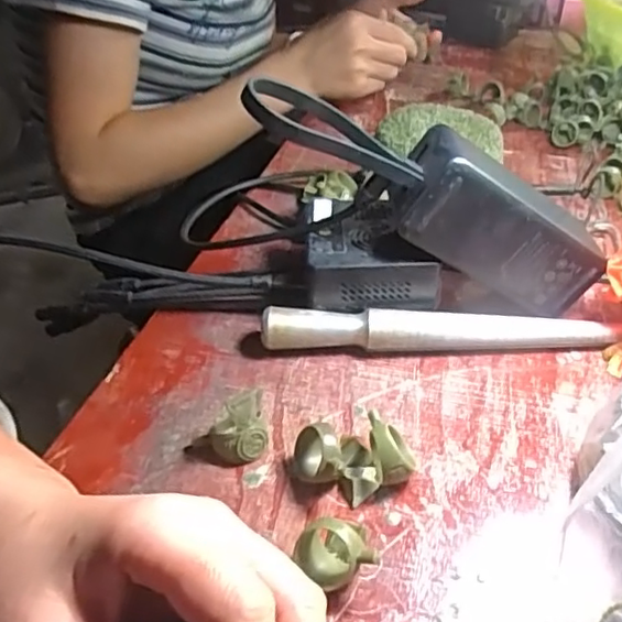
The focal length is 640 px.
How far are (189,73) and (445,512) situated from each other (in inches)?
21.59

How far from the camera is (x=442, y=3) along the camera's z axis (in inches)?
34.17

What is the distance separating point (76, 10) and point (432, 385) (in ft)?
1.356

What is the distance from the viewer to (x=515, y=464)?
0.304 metres

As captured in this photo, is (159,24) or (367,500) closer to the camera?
(367,500)

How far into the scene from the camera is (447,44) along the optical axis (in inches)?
31.45

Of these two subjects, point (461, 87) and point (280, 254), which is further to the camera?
point (461, 87)

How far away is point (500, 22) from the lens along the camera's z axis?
2.672 feet

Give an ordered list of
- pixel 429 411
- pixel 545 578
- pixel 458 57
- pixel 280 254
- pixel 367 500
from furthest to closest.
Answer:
1. pixel 458 57
2. pixel 280 254
3. pixel 429 411
4. pixel 367 500
5. pixel 545 578

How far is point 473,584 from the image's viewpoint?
0.846ft

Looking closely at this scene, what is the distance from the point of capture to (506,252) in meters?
0.353

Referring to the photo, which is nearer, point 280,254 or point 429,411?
point 429,411

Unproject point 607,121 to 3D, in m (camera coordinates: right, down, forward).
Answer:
(0.288, -0.183, 0.582)

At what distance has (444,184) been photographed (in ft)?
1.079

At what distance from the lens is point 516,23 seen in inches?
32.93

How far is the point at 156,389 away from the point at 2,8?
1890mm

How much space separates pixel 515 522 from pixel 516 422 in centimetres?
6.2

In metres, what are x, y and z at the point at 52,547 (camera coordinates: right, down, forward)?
(-0.077, 0.074, 0.217)

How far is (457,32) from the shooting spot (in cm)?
89.8

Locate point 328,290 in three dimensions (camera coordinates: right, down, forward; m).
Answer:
(0.014, -0.011, 0.371)

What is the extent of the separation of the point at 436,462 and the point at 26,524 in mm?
172

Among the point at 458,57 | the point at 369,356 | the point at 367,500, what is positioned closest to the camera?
the point at 367,500

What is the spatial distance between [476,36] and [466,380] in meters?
0.684
